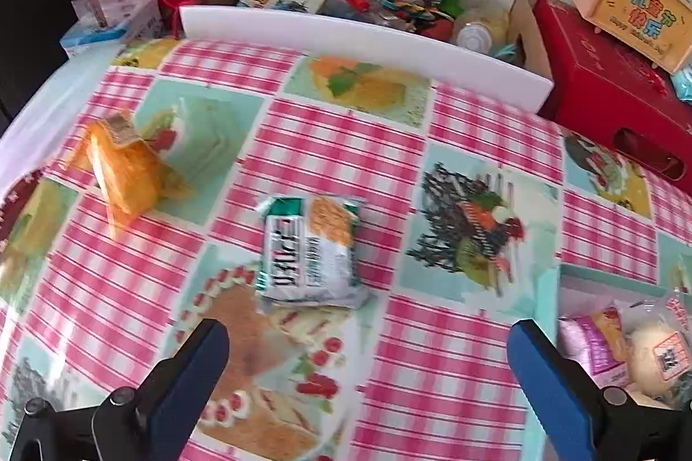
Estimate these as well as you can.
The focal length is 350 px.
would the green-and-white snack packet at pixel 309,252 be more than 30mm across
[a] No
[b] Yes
b
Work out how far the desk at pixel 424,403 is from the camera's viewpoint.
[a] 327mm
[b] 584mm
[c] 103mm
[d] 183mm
d
